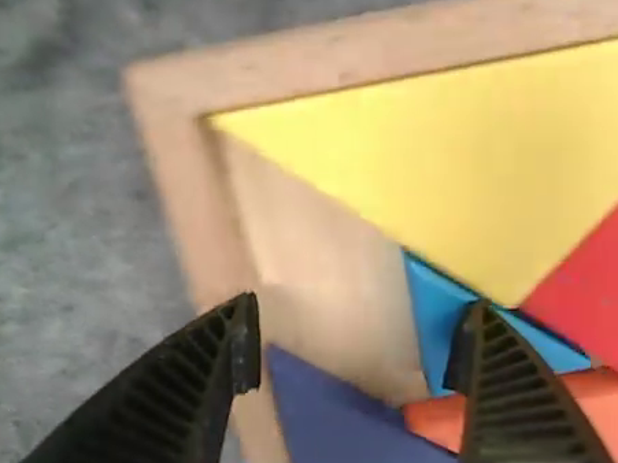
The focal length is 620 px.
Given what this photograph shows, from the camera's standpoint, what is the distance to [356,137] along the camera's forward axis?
4.28 inches

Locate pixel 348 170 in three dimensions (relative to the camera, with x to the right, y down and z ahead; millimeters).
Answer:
(7, -11, 112)

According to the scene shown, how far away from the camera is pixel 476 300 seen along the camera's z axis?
0.126 m

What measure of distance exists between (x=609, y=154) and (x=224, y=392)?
0.260 feet

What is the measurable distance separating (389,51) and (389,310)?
2.28 inches

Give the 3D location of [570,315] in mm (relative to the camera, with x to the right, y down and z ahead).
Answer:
(53, 17, 129)

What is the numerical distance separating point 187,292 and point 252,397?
0.028 metres

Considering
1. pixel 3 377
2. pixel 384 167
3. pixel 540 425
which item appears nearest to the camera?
pixel 540 425

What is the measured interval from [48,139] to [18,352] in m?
0.051

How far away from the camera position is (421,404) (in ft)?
0.476

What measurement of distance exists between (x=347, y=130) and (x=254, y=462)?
82mm

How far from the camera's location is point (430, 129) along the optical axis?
0.355 feet

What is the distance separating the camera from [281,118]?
107 millimetres

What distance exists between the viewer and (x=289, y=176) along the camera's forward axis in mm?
122

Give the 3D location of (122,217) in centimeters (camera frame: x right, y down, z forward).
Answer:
(-3.8, -0.3, 12.4)

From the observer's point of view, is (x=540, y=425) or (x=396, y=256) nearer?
(x=540, y=425)

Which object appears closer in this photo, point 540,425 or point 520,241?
point 540,425

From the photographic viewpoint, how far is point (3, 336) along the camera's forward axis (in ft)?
0.442

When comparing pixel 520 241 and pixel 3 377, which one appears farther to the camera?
pixel 3 377

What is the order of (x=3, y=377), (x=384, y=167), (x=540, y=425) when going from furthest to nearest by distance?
1. (x=3, y=377)
2. (x=384, y=167)
3. (x=540, y=425)

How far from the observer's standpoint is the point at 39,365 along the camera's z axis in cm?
13.9

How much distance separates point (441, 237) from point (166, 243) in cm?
5.5

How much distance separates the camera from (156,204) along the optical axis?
0.124 m
